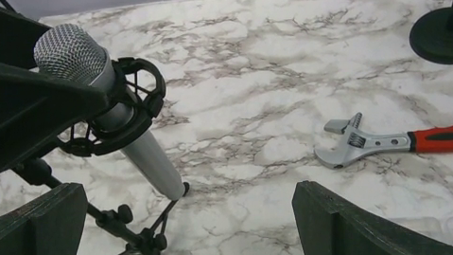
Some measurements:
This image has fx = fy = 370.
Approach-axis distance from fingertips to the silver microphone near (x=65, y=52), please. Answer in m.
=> Approximately 0.123 m
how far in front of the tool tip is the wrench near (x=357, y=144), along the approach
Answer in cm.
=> Approximately 24.5 cm
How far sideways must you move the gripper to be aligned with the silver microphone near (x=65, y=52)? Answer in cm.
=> 8.5 cm to the left
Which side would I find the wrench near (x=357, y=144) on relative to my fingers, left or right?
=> Right
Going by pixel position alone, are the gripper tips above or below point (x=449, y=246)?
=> Above
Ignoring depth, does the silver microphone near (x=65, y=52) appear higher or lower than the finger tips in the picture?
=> Higher
